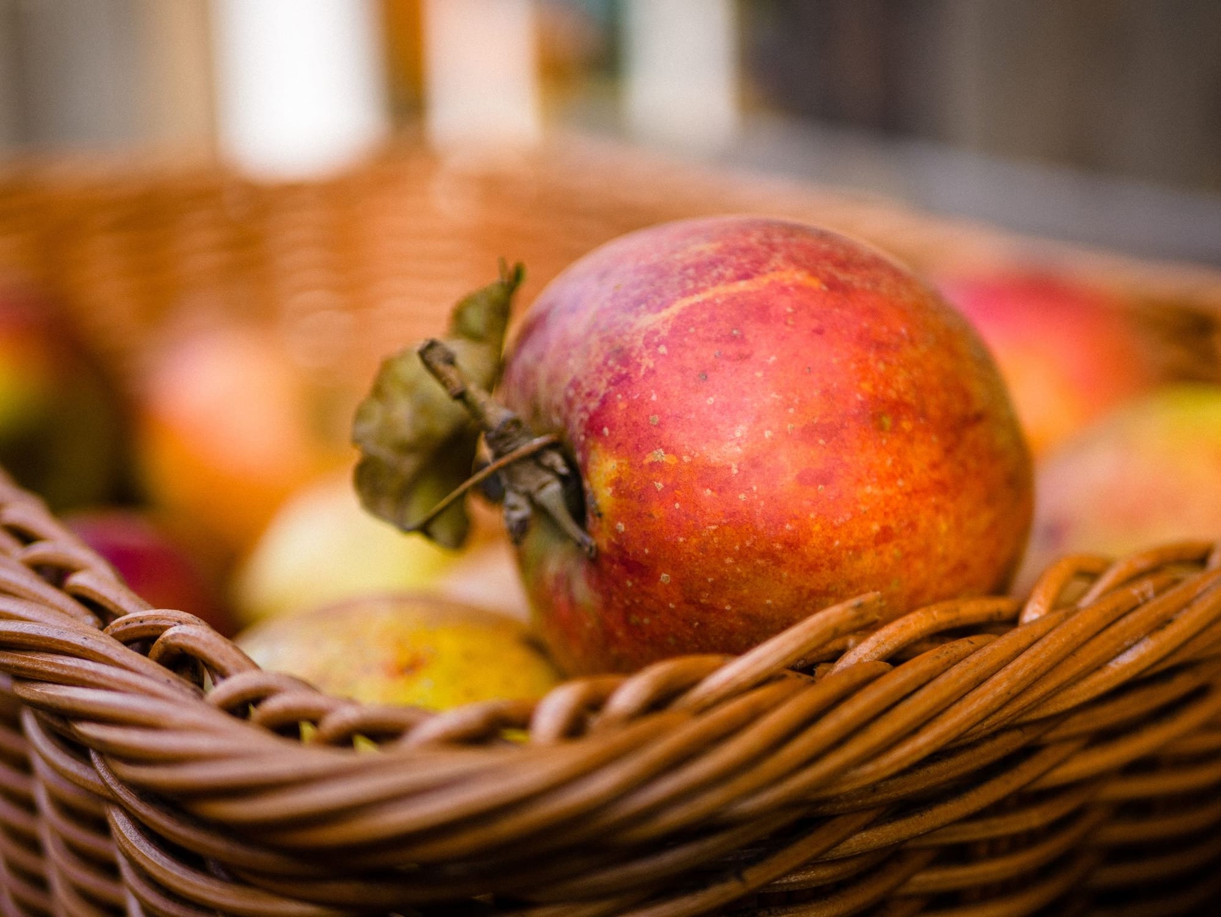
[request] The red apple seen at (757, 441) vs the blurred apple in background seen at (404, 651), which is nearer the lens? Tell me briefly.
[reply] The red apple is the nearer one.
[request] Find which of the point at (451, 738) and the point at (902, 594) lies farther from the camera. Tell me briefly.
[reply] The point at (902, 594) is the farther one.
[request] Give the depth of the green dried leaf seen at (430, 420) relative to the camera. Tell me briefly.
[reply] Its depth is about 25.0 cm.
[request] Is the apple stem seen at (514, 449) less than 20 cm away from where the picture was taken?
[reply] No
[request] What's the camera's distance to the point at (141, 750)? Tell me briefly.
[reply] The point at (141, 750) sits about 19.3 cm away.
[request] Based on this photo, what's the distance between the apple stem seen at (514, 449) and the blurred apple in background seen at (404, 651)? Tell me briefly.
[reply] 4.8 cm
